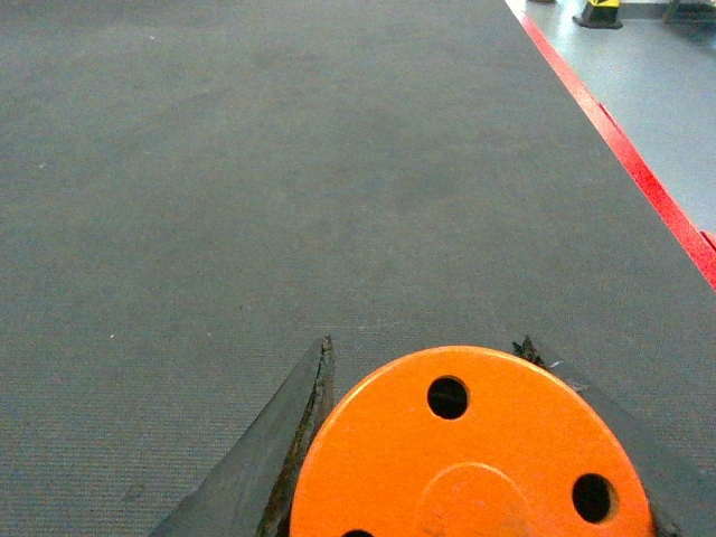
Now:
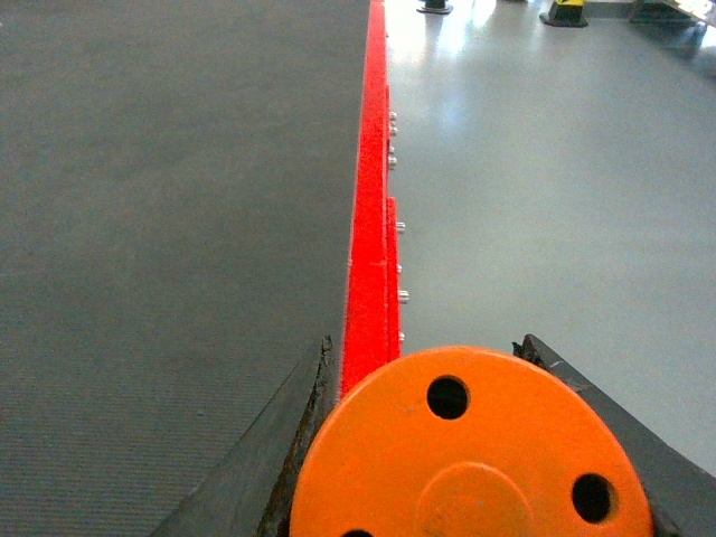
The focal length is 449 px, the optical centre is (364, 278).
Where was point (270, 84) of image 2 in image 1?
[478, 101]
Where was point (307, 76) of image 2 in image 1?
[509, 92]
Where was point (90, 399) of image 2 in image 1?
hidden
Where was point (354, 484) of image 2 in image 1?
moved
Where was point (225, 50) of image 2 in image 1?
[401, 63]
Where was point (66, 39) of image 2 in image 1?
[227, 51]
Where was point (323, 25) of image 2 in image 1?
[482, 35]
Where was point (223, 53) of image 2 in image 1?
[401, 65]
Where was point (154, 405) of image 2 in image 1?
hidden
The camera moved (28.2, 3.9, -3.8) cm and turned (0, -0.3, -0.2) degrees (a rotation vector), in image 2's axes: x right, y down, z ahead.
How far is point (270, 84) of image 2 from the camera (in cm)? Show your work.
In image 1: (478, 101)
Lens distortion: small
Corrected for the turn = (478, 101) rotated by (0, 0.3, 0.2) degrees = (481, 101)
Disparity in x = 481 − 270 = 211 px
Pixels from centre = 481 − 364 = 117 px
Depth = (focal length × move right − pixels from centre × move ahead) ÷ disparity = (449 × 28.2 − 117 × (-3.8)) ÷ 211 = (12661.8 − (-444.6)) ÷ 211 = 13106.4 ÷ 211 = 62.1 cm
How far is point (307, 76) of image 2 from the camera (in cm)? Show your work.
In image 1: (509, 92)
Lens distortion: small
Corrected for the turn = (509, 92) rotated by (0, 0.3, 0.2) degrees = (512, 92)
Disparity in x = 512 − 307 = 205 px
Pixels from centre = 512 − 364 = 148 px
Depth = (focal length × move right − pixels from centre × move ahead) ÷ disparity = (449 × 28.2 − 148 × (-3.8)) ÷ 205 = (12661.8 − (-562.4)) ÷ 205 = 13224.2 ÷ 205 = 64.5 cm
